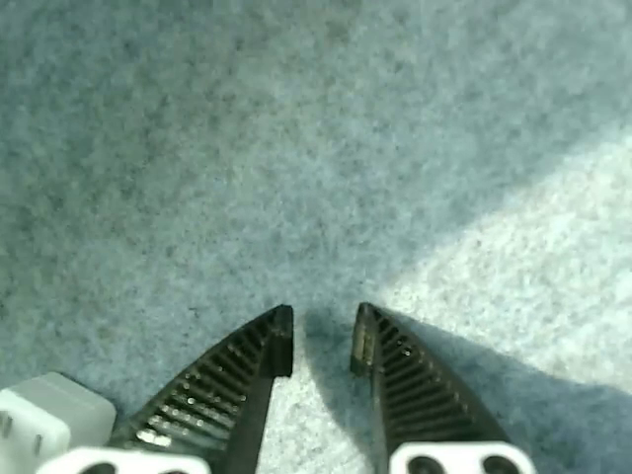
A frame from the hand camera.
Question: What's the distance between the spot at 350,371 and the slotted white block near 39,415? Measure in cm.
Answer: I'd say 8.8 centimeters.

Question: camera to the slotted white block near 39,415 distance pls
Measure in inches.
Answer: Its depth is about 4.9 inches.

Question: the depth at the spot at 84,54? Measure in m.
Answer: Looks like 0.136 meters.

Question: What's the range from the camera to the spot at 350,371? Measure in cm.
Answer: It's about 12.4 centimeters away.

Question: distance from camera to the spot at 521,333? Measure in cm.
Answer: That's 11.4 centimeters.

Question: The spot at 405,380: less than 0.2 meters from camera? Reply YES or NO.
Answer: YES

